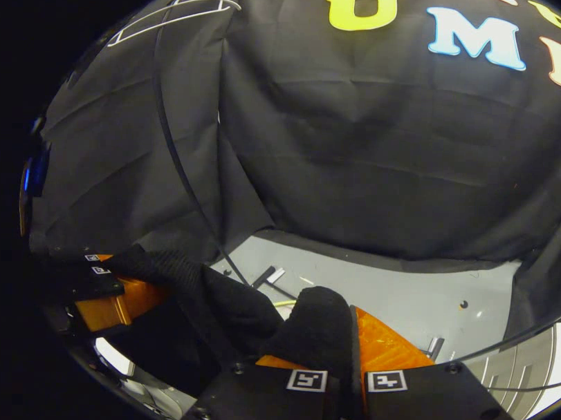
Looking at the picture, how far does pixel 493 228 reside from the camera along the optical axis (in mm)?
604

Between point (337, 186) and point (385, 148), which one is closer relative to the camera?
point (385, 148)

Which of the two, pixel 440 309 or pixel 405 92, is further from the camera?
pixel 440 309

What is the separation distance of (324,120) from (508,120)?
64.4cm

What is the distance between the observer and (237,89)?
801mm

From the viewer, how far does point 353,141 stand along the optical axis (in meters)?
0.71

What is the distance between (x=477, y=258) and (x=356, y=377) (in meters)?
1.13

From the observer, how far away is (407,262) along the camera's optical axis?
0.86m

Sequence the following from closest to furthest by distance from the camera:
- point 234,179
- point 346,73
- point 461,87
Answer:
1. point 461,87
2. point 346,73
3. point 234,179

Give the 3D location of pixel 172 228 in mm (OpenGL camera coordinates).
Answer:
(-472, -81, -875)

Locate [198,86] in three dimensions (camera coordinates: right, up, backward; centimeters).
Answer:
(-38.7, 56.3, -74.2)

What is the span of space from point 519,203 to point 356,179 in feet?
2.28

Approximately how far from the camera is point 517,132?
35.6 cm

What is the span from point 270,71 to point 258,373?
36.34 inches

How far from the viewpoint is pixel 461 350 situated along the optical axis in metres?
0.45

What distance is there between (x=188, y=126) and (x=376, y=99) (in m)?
0.70

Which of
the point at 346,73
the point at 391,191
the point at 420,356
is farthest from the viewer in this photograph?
the point at 391,191

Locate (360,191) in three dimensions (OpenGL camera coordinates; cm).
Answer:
(30.0, 8.1, -80.5)

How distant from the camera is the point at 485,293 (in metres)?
0.60

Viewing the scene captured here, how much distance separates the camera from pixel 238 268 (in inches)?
40.79

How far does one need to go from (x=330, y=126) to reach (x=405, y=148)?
0.27 m

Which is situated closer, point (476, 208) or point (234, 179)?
point (476, 208)

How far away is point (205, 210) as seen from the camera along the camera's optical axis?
3.172 feet
